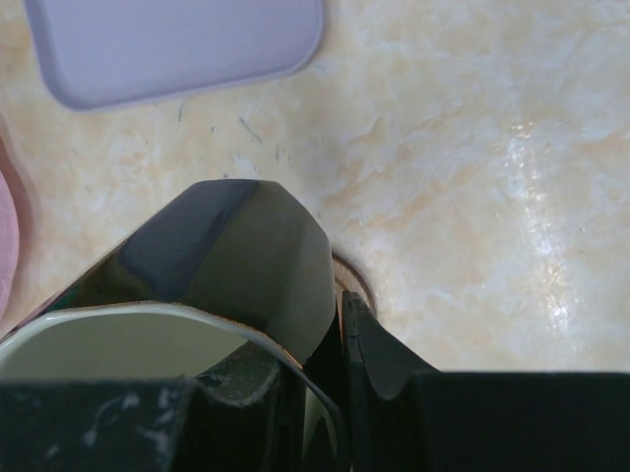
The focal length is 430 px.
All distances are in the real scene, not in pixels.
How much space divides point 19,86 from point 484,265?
385mm

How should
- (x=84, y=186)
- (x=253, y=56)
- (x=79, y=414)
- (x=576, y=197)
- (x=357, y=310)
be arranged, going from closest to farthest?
(x=79, y=414)
(x=357, y=310)
(x=576, y=197)
(x=253, y=56)
(x=84, y=186)

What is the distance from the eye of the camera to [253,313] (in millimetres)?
92

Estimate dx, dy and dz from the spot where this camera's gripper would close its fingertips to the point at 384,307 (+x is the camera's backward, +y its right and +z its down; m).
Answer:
(-0.158, 0.046, 0.030)

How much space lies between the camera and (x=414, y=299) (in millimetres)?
300

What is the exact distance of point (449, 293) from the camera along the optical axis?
0.293 meters

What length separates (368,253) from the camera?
303 millimetres

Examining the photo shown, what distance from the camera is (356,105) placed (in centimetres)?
28.6

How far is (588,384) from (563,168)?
10.66 inches

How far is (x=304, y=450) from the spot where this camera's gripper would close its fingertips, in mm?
58

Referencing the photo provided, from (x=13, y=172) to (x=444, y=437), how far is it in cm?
43.3

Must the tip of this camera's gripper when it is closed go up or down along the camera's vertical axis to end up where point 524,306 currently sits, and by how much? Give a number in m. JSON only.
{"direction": "down", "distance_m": 0.027}

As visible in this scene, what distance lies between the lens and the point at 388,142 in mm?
285

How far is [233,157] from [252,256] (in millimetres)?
218

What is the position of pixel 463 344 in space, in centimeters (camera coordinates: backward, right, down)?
(-29.7, 10.6, 7.8)

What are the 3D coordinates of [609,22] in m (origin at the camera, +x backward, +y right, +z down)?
(-0.239, 0.174, -0.126)

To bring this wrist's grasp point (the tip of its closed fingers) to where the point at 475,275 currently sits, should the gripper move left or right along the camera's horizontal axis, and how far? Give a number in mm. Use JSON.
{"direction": "right", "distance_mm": 106}

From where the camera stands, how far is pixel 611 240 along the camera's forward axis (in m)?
0.260

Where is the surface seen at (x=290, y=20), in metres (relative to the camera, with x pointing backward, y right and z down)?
(-0.284, -0.016, -0.144)

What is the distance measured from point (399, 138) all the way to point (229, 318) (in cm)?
22.5

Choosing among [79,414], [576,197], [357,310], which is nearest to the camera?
[79,414]

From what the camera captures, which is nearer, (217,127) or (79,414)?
(79,414)

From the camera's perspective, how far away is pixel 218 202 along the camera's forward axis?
0.442ft

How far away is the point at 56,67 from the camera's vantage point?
338 mm

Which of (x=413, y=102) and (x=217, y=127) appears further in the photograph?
(x=217, y=127)

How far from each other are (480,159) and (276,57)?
153mm

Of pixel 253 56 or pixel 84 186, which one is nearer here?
pixel 253 56
